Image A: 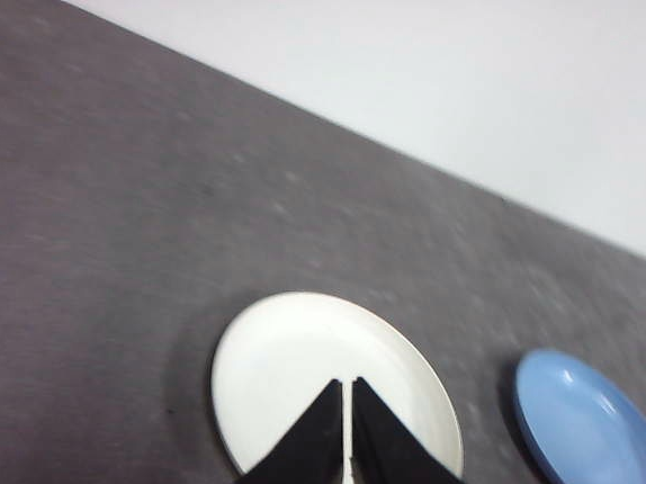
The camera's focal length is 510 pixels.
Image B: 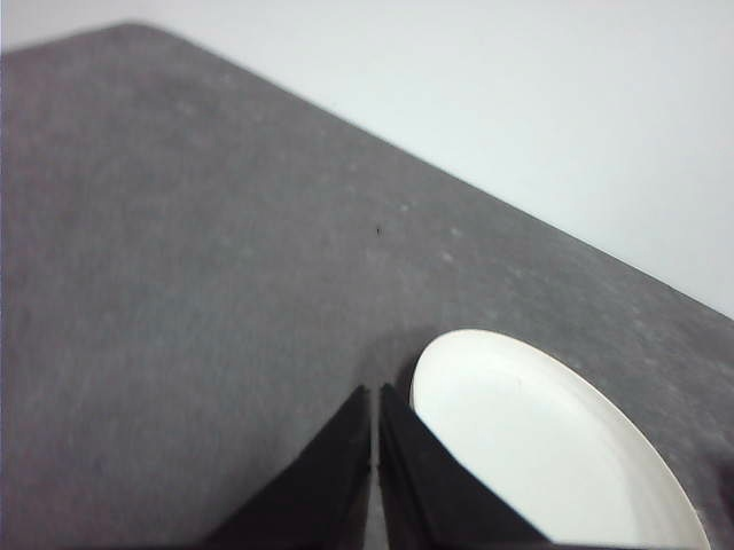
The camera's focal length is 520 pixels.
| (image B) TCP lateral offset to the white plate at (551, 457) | Right by 11.3 cm |
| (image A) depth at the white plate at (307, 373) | 40.4 cm |
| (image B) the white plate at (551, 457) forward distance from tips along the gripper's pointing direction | 17.1 cm |
